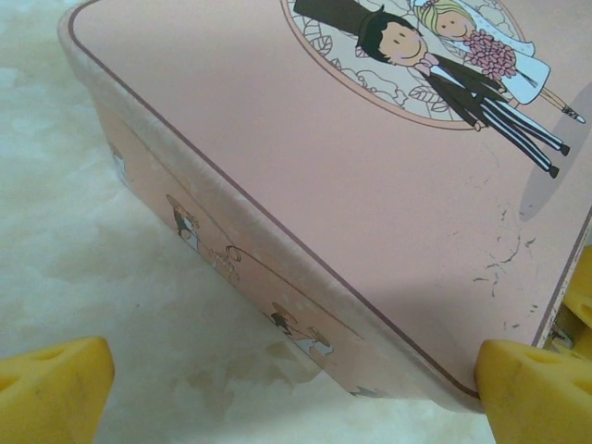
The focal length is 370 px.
1. From this vantage point, how far off is the tin seen at (278, 185)?
A. 18 cm B. 11 cm
B. 11 cm
2. Which is the more faraway one, the spot at (471, 421) or the spot at (480, 316)?
A. the spot at (471, 421) B. the spot at (480, 316)
A. the spot at (471, 421)
3. The spot at (461, 223) and the spot at (128, 252): which one is nearer to the camera?
A. the spot at (461, 223) B. the spot at (128, 252)
A. the spot at (461, 223)
